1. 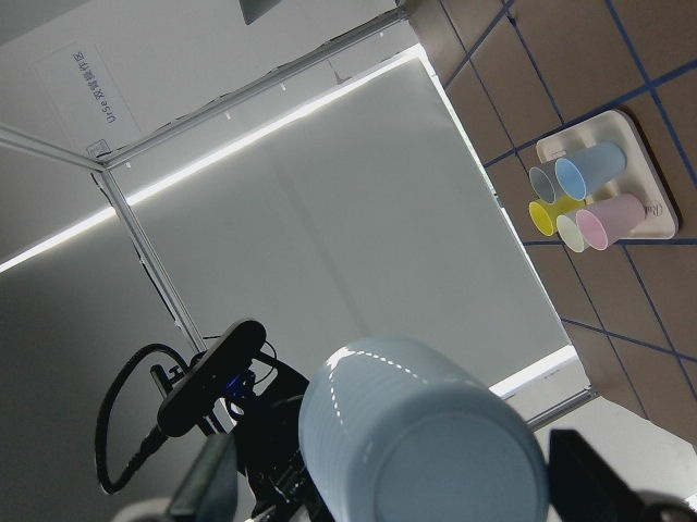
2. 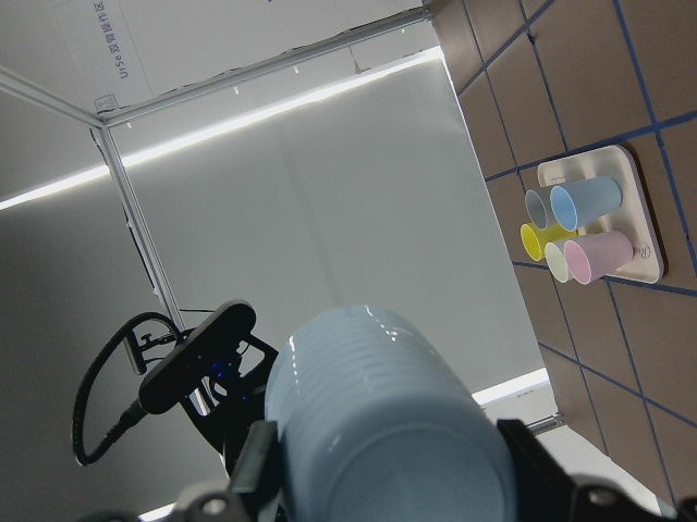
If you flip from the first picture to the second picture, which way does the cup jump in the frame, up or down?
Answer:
Down
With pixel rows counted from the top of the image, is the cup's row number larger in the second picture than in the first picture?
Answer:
Yes
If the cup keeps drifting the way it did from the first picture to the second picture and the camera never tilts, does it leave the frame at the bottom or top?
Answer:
Bottom
